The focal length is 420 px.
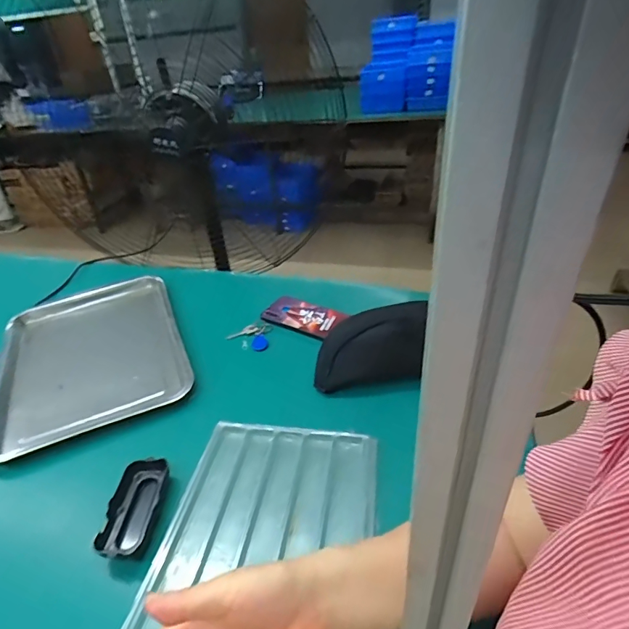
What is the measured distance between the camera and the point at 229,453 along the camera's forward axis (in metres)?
0.526

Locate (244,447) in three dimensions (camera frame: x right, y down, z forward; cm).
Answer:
(-9.0, 16.8, 52.6)

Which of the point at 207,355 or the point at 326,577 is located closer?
the point at 326,577

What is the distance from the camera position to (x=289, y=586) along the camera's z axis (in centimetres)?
26.8

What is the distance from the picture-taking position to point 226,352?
26.78 inches

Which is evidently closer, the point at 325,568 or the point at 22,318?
the point at 325,568

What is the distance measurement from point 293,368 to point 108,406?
28.0 centimetres

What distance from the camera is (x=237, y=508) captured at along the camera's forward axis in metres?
0.482

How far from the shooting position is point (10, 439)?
0.551 m

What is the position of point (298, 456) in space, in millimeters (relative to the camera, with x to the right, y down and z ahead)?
(-20, 175, 513)

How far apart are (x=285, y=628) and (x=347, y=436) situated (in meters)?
0.263

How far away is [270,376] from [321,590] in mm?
394

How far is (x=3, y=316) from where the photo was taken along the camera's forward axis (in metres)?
0.991

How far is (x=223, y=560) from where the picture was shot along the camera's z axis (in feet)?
1.461

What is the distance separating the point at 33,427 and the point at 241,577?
18.19 inches

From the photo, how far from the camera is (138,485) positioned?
1.582 feet

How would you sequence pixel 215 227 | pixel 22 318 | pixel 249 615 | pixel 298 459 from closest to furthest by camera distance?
pixel 249 615
pixel 298 459
pixel 22 318
pixel 215 227

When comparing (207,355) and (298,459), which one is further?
(207,355)

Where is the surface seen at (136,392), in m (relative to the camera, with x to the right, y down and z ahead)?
(-0.271, 0.119, 0.625)

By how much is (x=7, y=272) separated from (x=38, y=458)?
674 millimetres

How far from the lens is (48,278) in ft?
3.450

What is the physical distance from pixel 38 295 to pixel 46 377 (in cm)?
50.1

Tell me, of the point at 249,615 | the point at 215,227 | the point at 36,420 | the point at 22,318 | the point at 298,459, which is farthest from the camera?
the point at 215,227
